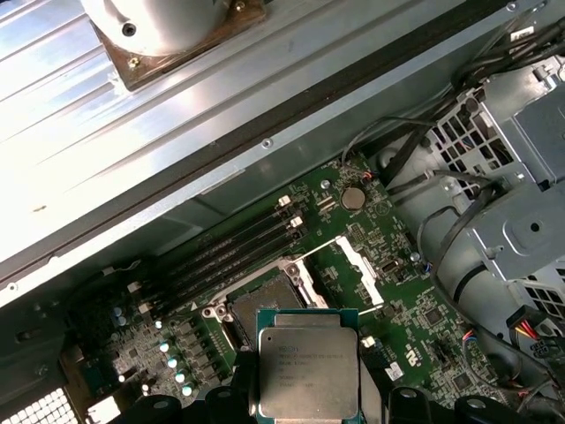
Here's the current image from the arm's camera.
Between point 550,185 and point 228,238, the one closer to the camera is point 550,185.
Measured from the camera, point 162,66 is 0.329 m away.
Relative to the camera, point 182,123 is deeper than point 350,369 by 0.187 m.
From where the picture was taken, point 237,42 is about 0.333 m away.
The range from the camera to point 278,274 is 0.305 m.
